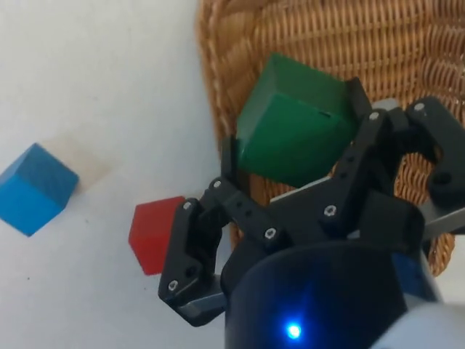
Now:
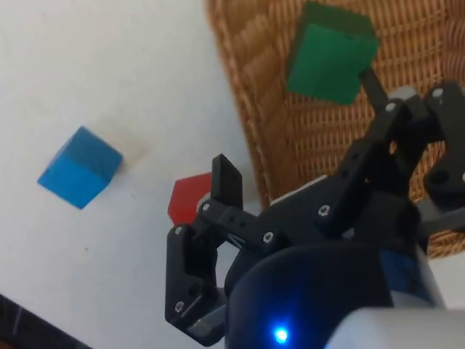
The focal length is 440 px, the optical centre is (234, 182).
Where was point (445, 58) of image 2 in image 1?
[418, 94]
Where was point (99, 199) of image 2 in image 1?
[47, 224]
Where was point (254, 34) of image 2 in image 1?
[238, 58]
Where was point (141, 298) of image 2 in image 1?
[85, 333]
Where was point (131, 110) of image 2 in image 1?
[93, 129]
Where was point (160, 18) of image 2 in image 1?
[135, 33]
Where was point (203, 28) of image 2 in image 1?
[181, 48]
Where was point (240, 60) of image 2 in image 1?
[225, 83]
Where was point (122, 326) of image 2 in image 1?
out of view
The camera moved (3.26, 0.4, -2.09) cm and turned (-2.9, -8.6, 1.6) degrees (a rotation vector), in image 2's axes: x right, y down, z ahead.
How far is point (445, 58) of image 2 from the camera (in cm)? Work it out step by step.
In image 1: (418, 94)
Lens distortion: small
With the camera's turn undone = (418, 94) rotated by (2.9, 8.6, -1.6) degrees = (501, 56)
Parallax in x = 501 - 445 = 56 px
Pixels from centre = 501 - 234 = 267 px
Depth = (focal length * move right - pixels from centre * move ahead) / parallax = (440 * 3.26 - 267 * (-2.09)) / 56 = (1434.4 - (-558.03)) / 56 = 1992.43 / 56 = 35.6 cm
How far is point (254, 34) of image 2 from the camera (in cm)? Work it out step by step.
In image 1: (238, 58)
Lens distortion: small
With the camera's turn undone = (238, 58) rotated by (2.9, 8.6, -1.6) degrees = (301, 31)
Parallax in x = 301 - 254 = 47 px
Pixels from centre = 301 - 234 = 67 px
Depth = (focal length * move right - pixels from centre * move ahead) / parallax = (440 * 3.26 - 67 * (-2.09)) / 47 = (1434.4 - (-140.03)) / 47 = 1574.43 / 47 = 33.5 cm
